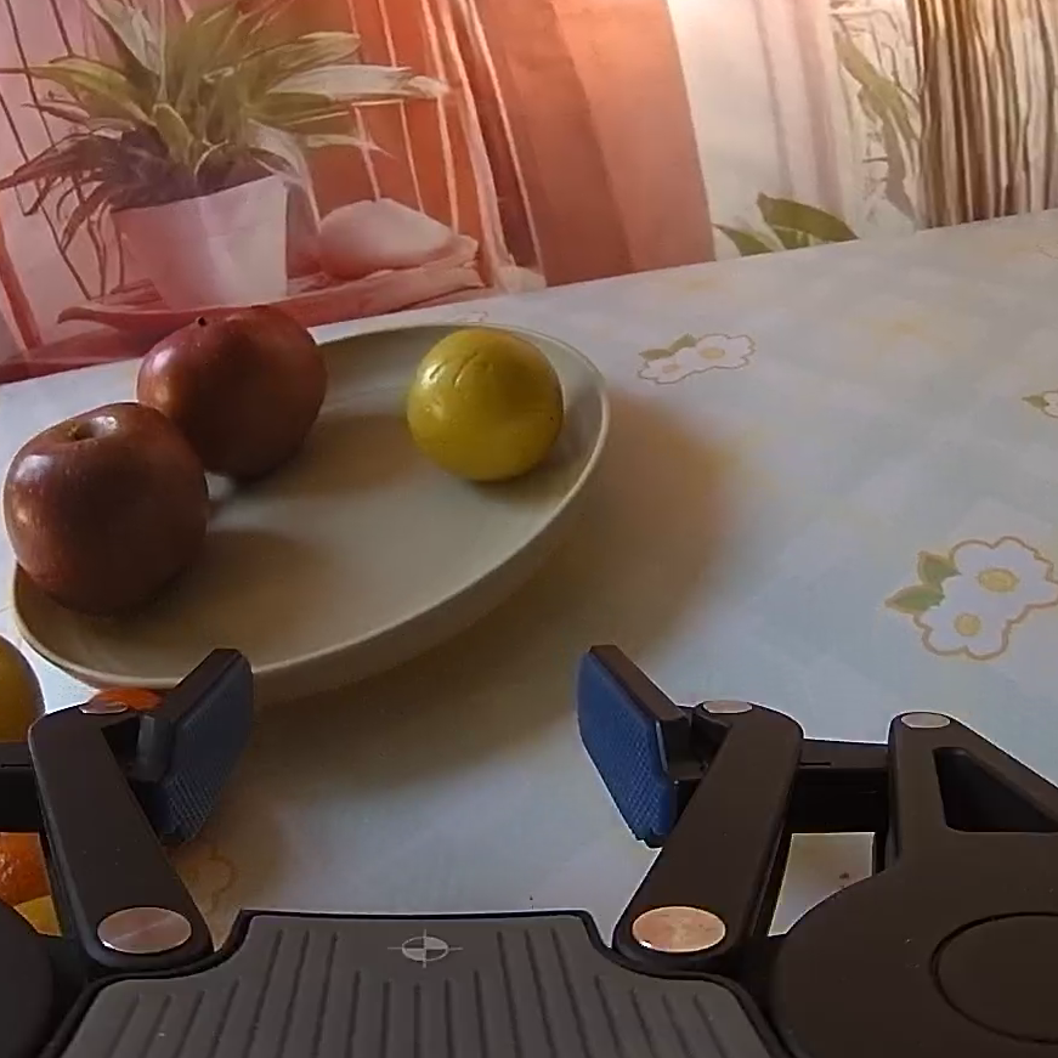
<question>To centre the plate at (350, 559) in the photo, should the plate at (350, 559) be slid right or left, as seen from the camera?</question>
<answer>Right</answer>
<question>If you faced the camera, which of your ears, right or left, would be farther from the plate at (350, 559)?</question>
<answer>Left</answer>
